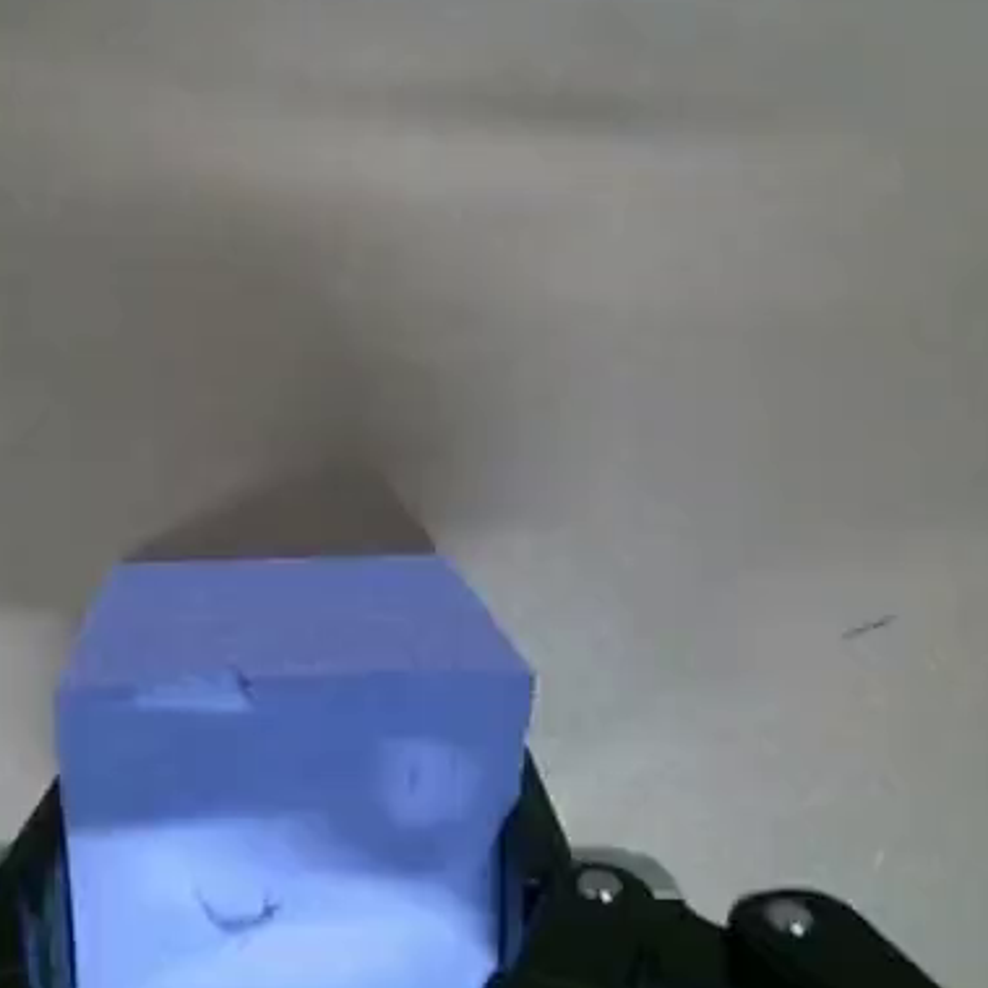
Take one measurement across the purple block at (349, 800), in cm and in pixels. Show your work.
Real size ≈ 5.5 cm
Edge pixels: (63, 800), (512, 800)
Size in pixels = 512 - 63 = 449 px
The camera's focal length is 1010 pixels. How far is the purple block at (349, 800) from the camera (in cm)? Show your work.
Depth = focal length × real size / size in pixels = 1010 × 5.5 / 449 = 12.4 cm
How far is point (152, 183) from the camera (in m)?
0.173
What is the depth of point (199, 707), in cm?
12.1
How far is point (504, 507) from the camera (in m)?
0.187
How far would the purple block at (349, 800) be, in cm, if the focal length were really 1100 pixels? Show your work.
Depth = focal length × real size / size in pixels = 1100 × 5.5 / 449 = 13.5 cm
